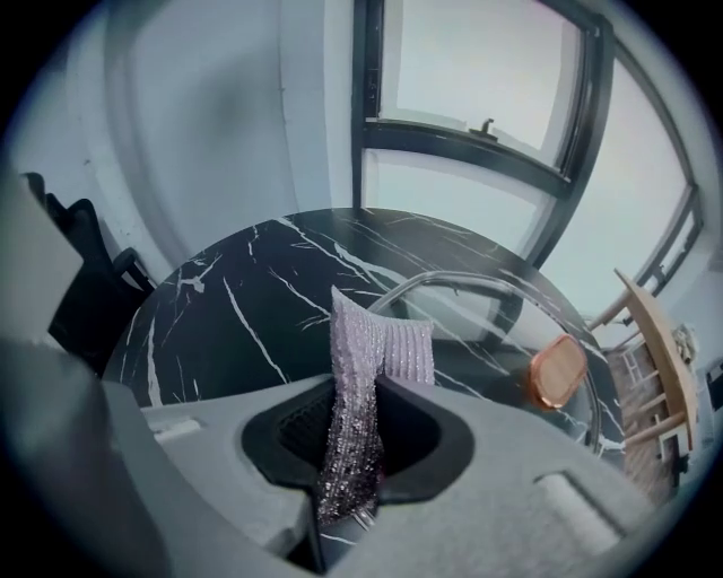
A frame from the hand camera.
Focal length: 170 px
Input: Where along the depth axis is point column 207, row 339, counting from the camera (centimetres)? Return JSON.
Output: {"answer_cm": 14.8}
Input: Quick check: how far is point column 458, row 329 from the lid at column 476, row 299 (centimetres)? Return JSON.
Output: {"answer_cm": 5.9}
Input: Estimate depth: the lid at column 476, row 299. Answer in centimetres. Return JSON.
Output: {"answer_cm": 19.5}
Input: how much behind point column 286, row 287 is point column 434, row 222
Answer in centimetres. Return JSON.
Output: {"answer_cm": 14.3}
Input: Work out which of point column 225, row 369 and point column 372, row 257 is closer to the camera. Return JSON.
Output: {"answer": "point column 225, row 369"}
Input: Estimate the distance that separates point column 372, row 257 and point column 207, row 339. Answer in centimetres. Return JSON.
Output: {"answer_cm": 23.8}
